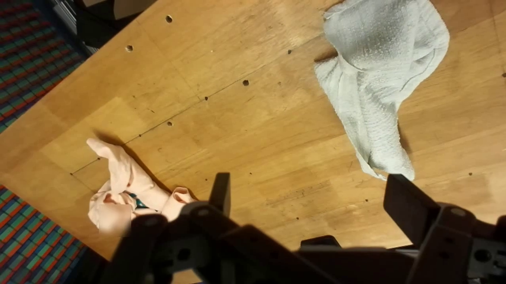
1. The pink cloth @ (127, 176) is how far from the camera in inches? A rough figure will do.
21 in
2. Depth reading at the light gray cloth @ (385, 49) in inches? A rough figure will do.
13 in
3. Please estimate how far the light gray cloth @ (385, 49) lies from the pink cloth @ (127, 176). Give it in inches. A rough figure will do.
18 in
